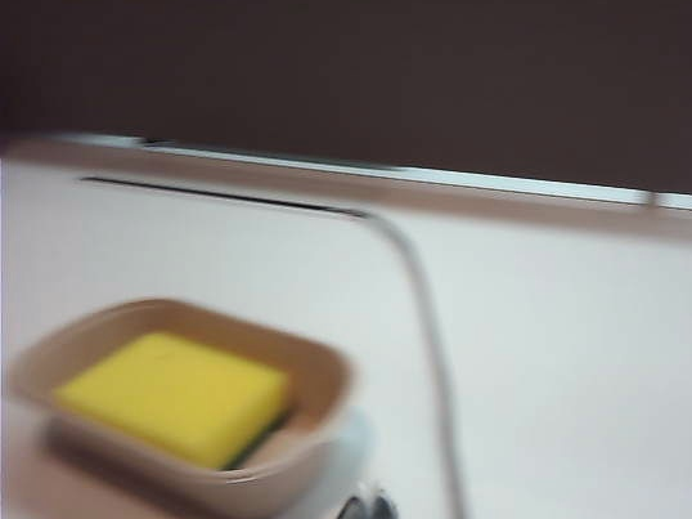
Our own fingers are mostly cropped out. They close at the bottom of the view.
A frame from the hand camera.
The distance between the camera and the sponge @ <193, 398> comes out to 323mm.
The lateral move that lines the hand up with the sponge @ <193, 398> is 114mm left.
